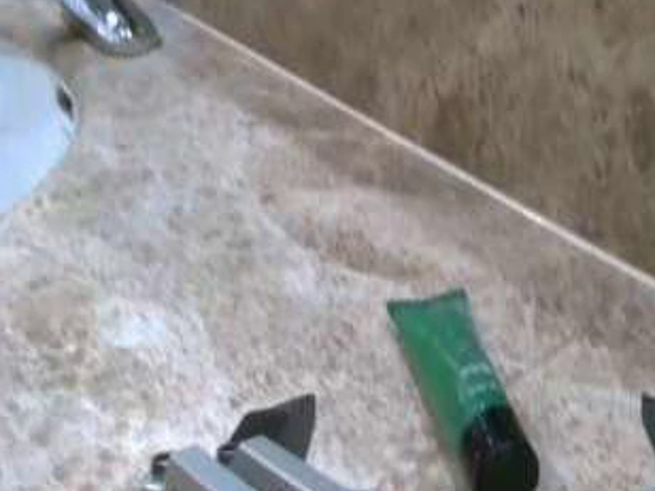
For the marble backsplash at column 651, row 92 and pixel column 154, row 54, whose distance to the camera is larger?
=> It would be pixel column 154, row 54.
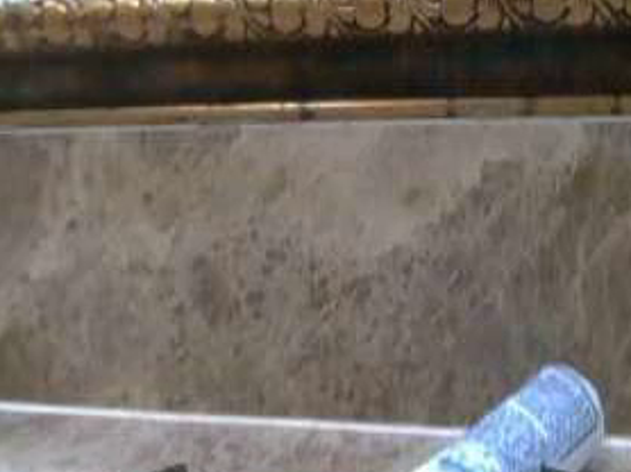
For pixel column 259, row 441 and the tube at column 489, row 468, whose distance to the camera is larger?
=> It would be pixel column 259, row 441.
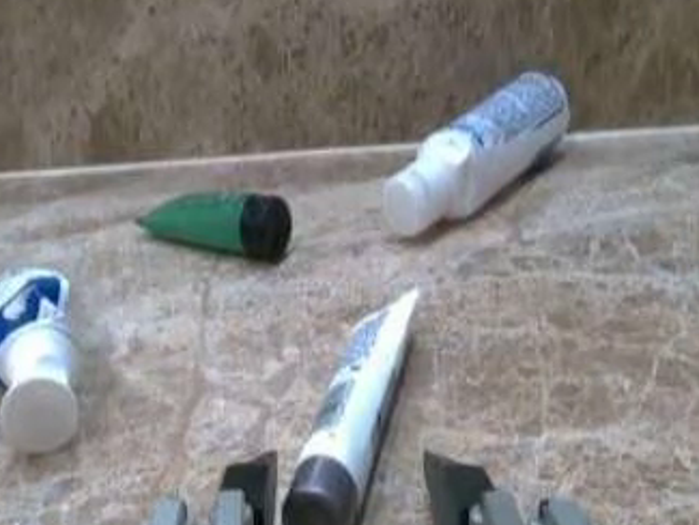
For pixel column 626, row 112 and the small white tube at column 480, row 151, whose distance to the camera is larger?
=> It would be pixel column 626, row 112.
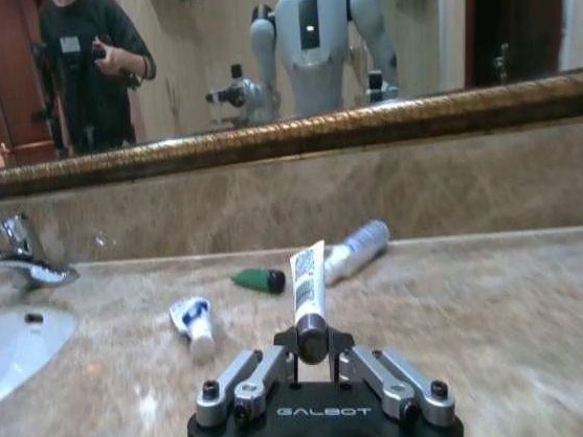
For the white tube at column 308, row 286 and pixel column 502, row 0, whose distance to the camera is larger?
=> It would be pixel column 502, row 0.
